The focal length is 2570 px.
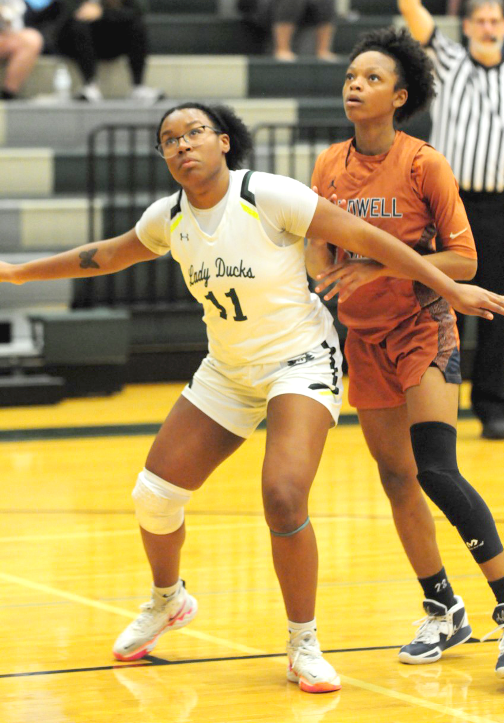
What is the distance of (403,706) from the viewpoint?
6.34 m

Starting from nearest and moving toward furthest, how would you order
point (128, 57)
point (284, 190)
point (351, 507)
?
point (284, 190)
point (351, 507)
point (128, 57)

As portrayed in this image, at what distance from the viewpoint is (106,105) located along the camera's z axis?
2016 centimetres

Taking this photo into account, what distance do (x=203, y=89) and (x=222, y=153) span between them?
48.3 ft

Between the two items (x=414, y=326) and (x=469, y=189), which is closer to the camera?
(x=414, y=326)

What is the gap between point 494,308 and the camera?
646 centimetres

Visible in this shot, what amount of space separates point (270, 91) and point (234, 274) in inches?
602

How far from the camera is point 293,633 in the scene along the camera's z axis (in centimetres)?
665

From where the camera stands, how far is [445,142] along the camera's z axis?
12992mm

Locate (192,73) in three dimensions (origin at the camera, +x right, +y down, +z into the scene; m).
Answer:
(-0.49, -2.41, 21.56)

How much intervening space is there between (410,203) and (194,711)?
1.52 metres

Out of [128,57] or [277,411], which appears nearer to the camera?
[277,411]

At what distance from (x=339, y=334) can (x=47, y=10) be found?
566 centimetres

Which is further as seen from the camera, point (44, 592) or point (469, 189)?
point (469, 189)

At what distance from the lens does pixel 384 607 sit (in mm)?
8031

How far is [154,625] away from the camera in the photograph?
723cm

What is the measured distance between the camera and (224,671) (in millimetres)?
6941

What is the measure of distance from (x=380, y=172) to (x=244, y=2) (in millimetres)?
16119

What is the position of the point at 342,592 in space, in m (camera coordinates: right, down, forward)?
(0.29, 0.75, 8.37)

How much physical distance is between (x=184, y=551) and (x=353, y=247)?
120 inches

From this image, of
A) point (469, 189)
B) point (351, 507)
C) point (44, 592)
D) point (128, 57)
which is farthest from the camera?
point (128, 57)

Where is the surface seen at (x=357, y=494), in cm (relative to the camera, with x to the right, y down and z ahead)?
(46, 58, 1119)

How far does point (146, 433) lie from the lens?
14.0 meters
